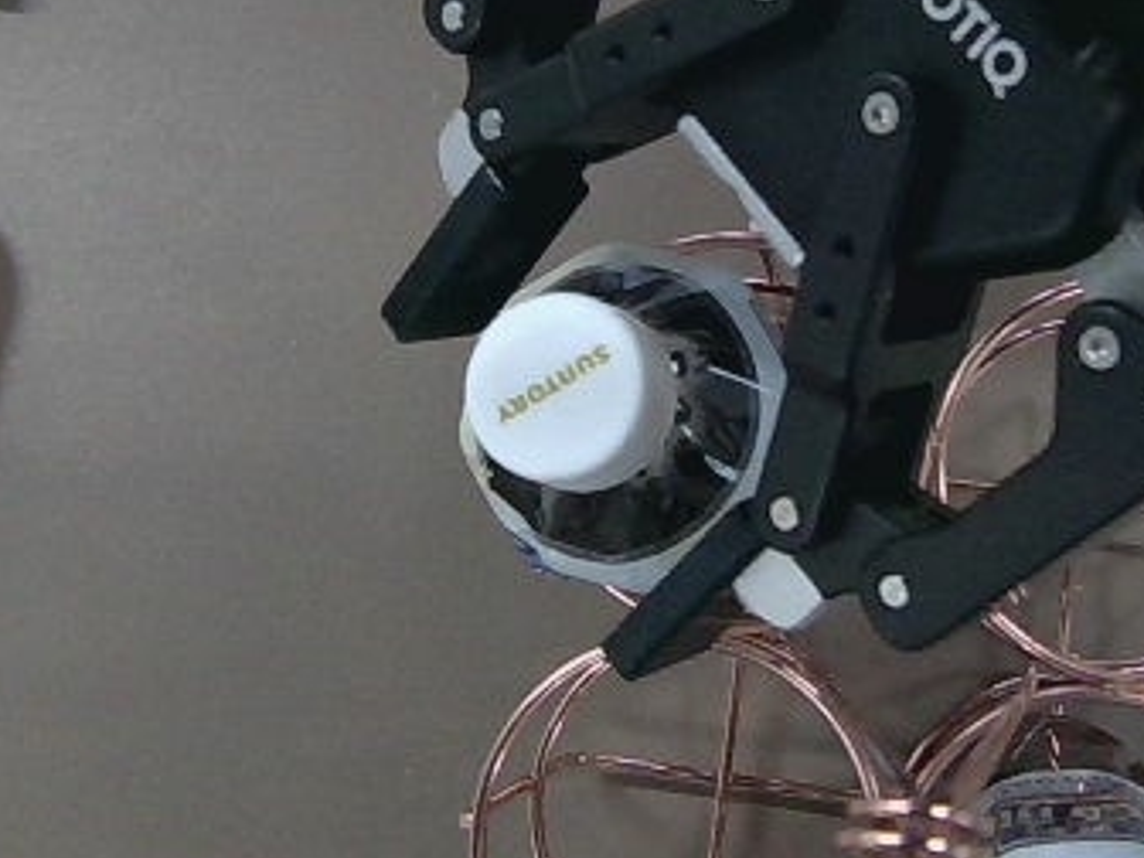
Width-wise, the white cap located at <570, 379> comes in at 0.03 m.
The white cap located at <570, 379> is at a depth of 0.25 m.
